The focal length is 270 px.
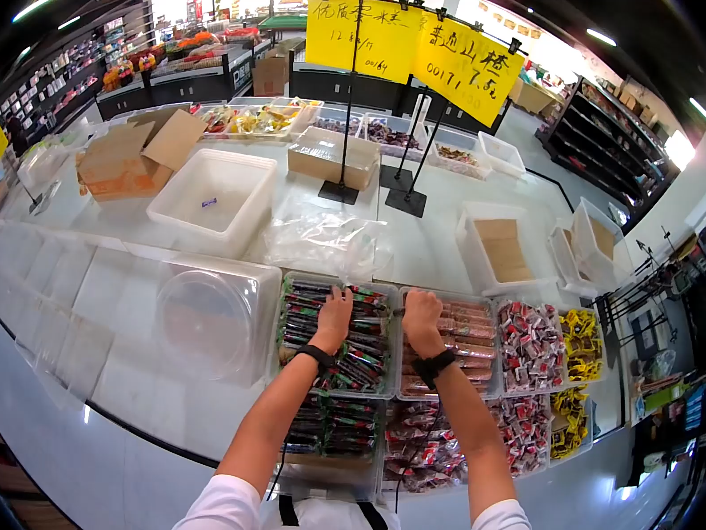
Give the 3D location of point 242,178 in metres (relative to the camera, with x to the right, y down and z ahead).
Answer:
(-0.380, -0.299, 0.855)

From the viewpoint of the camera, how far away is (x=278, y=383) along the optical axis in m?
0.37

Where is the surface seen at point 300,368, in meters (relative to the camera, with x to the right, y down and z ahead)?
(-0.084, 0.166, 0.411)

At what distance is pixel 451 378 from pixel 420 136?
1.26 m

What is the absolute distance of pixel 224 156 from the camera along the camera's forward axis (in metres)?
0.69

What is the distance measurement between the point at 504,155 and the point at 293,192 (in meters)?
1.34

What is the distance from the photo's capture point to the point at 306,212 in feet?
2.68

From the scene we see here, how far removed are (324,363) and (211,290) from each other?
272 millimetres

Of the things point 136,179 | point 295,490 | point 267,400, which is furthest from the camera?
point 136,179

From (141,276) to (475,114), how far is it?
112.5 cm

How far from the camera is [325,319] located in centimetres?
55.0

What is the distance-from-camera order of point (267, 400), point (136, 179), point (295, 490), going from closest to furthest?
point (267, 400)
point (295, 490)
point (136, 179)

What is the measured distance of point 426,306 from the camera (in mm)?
498

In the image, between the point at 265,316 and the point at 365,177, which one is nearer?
the point at 265,316

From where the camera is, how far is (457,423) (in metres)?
0.36

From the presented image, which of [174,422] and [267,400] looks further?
[174,422]

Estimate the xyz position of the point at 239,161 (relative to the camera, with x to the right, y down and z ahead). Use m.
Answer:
(-0.326, -0.301, 0.700)

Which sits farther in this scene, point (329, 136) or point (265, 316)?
point (329, 136)

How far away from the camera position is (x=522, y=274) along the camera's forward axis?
834mm

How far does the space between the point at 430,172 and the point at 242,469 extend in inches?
45.75

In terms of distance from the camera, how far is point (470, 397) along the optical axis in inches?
14.56

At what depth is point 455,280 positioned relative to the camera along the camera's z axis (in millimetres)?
800

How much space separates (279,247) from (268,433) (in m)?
0.54
